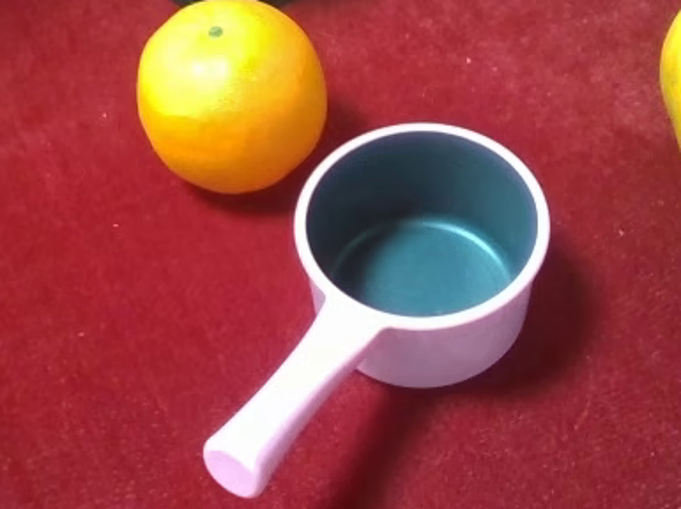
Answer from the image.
please estimate depth for the point at <621, 179>
Answer in millimetres. Roughly is fine.
=> 431 mm
What depth would a depth sensor at the camera report for the point at <301, 506>, in millimetres? Roughly is fine.
=> 357 mm
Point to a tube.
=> I can't see the tube here.
Depth check: which is nearer the camera, the point at <439, 235> or the cup at <439, 350>?
=> the cup at <439, 350>
